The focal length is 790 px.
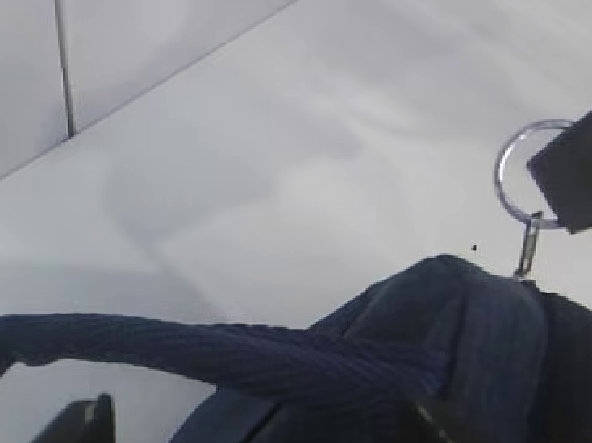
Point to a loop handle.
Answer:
(47,347)

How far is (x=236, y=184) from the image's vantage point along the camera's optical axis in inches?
15.96

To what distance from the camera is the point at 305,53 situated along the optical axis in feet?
1.56

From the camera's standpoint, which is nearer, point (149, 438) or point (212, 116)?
point (149, 438)

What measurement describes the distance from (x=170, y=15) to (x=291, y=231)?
134 millimetres

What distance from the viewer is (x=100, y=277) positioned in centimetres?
35.8

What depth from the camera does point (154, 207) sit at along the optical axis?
0.39 metres

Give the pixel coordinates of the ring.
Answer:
[525,176]

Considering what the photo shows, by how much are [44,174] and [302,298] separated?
0.470 feet

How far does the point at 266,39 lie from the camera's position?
1.575 feet

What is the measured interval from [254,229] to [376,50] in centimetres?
16.2

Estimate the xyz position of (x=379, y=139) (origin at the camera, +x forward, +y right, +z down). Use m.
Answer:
(0.442, 0.046, -0.045)

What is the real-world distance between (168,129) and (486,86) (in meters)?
0.19

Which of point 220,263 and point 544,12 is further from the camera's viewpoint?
point 544,12

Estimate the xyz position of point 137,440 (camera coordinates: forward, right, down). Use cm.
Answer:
(31.3, -6.3, 8.8)

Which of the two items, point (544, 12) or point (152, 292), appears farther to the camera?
point (544, 12)

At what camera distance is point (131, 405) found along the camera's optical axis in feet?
1.06

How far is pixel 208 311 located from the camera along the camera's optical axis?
1.167 feet

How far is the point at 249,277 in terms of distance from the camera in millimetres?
371
